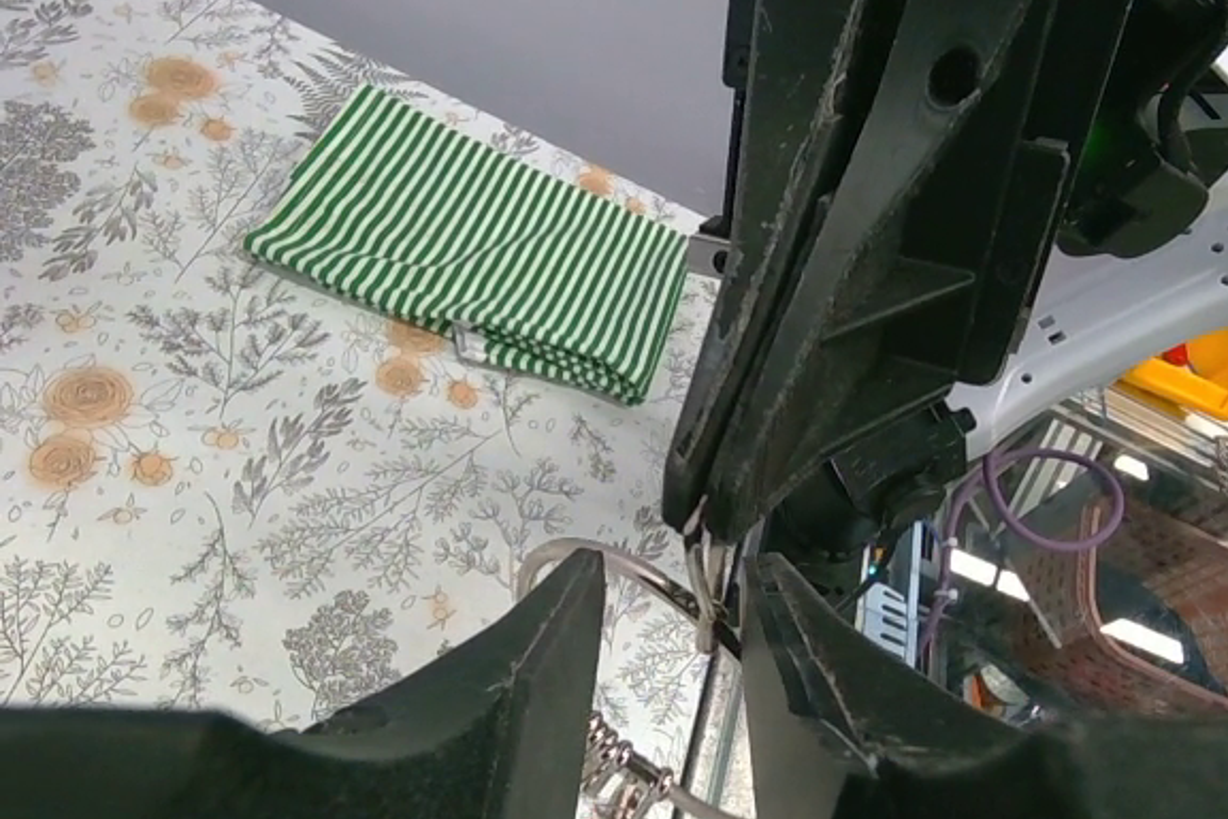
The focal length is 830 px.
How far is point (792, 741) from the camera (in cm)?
8.7
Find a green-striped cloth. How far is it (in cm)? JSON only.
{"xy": [410, 218], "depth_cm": 56.6}
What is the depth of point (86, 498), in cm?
40.6
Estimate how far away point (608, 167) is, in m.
0.747
